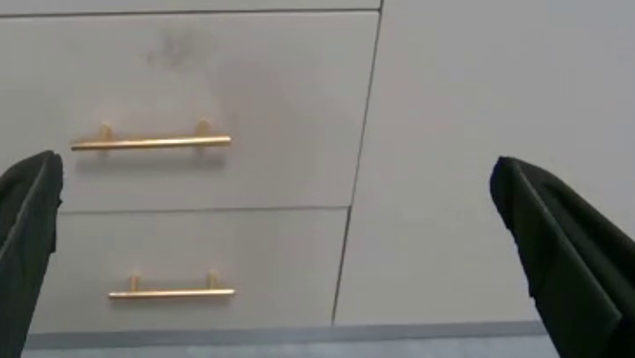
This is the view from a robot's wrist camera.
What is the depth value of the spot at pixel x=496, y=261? 76.0 centimeters.
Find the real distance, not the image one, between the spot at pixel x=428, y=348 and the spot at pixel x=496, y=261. 17.3 centimeters.
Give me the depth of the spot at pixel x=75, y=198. 59.5 centimeters.
